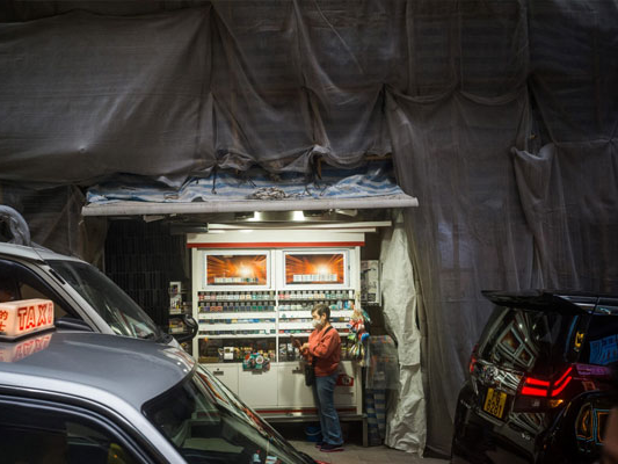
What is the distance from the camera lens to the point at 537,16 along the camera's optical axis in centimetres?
626

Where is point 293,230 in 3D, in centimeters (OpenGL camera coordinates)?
(-23, 2, -719)

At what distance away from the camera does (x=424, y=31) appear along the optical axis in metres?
6.21

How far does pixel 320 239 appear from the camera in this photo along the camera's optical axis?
283 inches

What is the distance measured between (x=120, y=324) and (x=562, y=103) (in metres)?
5.93

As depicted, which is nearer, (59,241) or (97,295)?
(97,295)

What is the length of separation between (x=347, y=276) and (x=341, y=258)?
0.95 ft

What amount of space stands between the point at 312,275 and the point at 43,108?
13.7 ft

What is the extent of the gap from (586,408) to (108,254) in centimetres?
673

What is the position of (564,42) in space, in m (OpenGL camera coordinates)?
(3.24, 2.41, -6.34)

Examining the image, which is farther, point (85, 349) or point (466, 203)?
point (466, 203)

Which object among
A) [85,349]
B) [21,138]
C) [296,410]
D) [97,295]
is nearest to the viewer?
[85,349]

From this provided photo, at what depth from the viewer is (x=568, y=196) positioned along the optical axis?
249 inches

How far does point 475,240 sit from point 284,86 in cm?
312

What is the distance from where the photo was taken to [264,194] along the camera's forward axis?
20.0 ft

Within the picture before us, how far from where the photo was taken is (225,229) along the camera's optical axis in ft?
22.9

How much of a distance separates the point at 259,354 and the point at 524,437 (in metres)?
4.26

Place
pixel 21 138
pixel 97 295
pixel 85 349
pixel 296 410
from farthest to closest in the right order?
pixel 296 410, pixel 21 138, pixel 97 295, pixel 85 349

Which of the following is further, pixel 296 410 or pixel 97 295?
pixel 296 410

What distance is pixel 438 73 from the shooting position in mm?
6277

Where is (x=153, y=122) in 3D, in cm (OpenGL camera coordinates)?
(-193, 136, -598)

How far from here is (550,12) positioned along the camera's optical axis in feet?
20.6

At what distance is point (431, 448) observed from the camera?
619 centimetres
